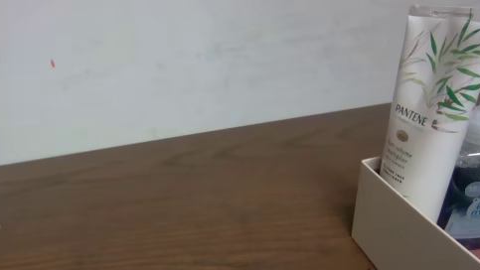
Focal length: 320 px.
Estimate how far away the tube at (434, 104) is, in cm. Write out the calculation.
Actual size ≈ 5.2 cm
Opposite edges: (395, 91), (469, 116)
Apparent size = √((469 - 395)² + (116 - 91)²) = 78 px
Depth = focal length × actual size / apparent size = 320 × 5.2 / 78 = 21.3 cm
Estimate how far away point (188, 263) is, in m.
0.337
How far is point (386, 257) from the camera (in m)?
0.273
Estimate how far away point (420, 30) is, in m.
0.219
